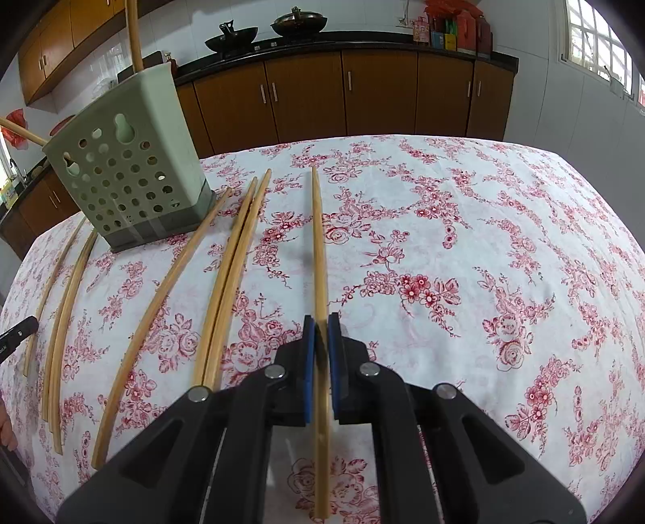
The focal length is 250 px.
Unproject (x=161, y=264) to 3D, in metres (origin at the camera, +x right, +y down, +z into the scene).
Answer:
(-0.134, 0.001, 0.177)

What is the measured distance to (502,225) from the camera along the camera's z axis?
17.3cm

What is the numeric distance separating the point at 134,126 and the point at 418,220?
227 millimetres

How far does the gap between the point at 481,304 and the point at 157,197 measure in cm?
25.3

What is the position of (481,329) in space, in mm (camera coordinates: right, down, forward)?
(94, 39, 120)

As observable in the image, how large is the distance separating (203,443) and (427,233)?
0.182 m

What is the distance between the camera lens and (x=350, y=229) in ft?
0.598

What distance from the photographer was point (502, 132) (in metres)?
1.225

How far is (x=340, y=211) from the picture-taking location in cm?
19.7

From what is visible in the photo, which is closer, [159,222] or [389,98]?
[159,222]

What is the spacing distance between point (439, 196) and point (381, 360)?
6.26 inches

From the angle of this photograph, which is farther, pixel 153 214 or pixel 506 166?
pixel 506 166

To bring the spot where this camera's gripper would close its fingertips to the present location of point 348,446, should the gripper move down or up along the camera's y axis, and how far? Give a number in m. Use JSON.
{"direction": "down", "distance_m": 0.048}

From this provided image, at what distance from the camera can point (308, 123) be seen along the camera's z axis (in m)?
1.197

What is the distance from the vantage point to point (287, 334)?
0.132 metres

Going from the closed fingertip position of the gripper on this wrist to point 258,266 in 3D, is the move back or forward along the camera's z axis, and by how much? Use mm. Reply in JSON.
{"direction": "forward", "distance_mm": 37}

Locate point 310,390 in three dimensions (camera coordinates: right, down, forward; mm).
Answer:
(-4, 43, 75)

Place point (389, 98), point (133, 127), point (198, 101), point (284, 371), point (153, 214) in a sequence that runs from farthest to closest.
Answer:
point (389, 98) > point (198, 101) > point (153, 214) > point (133, 127) > point (284, 371)

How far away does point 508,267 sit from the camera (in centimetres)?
14.5

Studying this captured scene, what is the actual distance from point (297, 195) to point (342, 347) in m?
0.158

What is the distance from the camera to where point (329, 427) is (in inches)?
3.86

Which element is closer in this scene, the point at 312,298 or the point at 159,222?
the point at 312,298

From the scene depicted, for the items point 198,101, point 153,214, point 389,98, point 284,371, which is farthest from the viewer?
point 389,98

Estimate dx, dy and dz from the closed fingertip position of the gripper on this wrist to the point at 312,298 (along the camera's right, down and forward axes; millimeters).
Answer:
(-7, -15, 17)

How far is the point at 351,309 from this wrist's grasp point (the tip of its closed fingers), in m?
0.021

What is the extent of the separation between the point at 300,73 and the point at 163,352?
130.9cm

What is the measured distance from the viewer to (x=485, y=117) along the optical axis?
1.155 metres
